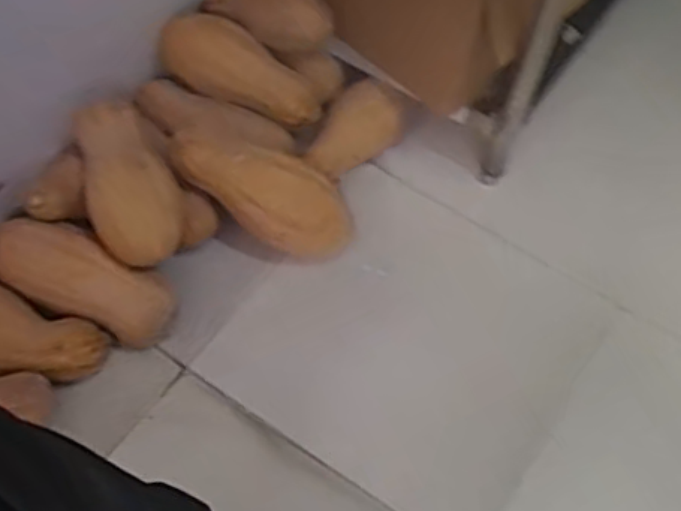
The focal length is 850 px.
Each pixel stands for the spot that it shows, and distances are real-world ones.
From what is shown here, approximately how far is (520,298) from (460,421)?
272 millimetres

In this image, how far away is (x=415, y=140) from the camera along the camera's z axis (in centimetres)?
172.1

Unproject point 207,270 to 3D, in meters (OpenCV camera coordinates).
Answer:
(-0.245, 0.027, 1.567)

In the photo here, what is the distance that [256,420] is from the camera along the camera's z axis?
4.927 feet

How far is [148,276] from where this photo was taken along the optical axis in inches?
58.71

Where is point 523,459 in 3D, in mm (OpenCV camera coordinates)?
(317, 354, 1480)

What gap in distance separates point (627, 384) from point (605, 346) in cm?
7.9

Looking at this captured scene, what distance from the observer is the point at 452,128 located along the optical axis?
1688 mm

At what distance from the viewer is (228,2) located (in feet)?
5.447

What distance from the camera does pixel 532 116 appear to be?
68.96 inches

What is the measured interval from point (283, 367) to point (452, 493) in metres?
0.369

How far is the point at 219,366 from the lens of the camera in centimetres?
152.5

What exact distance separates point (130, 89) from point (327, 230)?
51.5cm

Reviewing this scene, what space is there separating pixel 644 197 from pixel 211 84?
89.6 cm

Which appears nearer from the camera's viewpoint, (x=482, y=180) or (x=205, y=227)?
(x=205, y=227)

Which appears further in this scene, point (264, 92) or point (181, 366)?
point (264, 92)

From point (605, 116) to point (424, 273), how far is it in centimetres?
52.3

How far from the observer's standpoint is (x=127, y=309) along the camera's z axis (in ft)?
4.864

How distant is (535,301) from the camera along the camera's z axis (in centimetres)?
162.1

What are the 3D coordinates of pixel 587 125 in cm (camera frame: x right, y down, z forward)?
(50.9, -26.9, 175.3)
